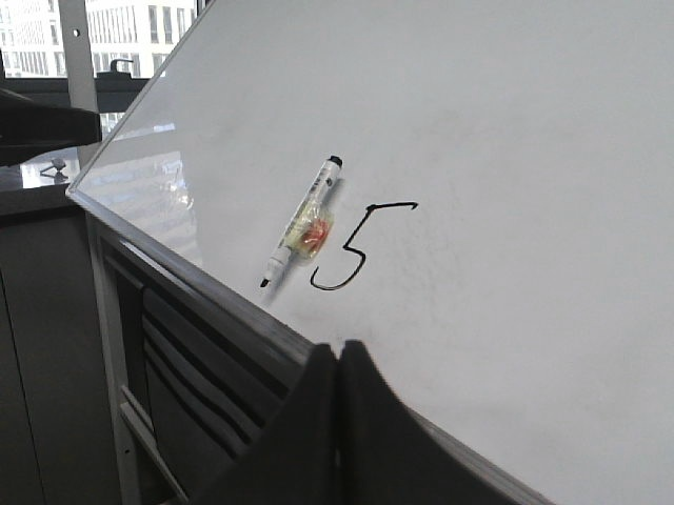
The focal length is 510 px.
What is the Euclidean distance between the surface at [395, 312] and the surface at [171, 83]? In millimeters, please. Leave out the unit.
658
distance from camera to the surface at [390, 87]? In millimeters, please. Leave out the unit.
502
I want to know how far the surface at [476, 202] is from the camera. In millimeters, please. Leave out the unit.
375
the depth at the surface at [595, 479]? In millimeters, please. Leave out the unit.
252
What's the camera's distance to the surface at [171, 83]? In millimeters, please. Leave out the unit.
854
depth from camera for the surface at [390, 338]
In millimeters, please. Leave out the unit.
362
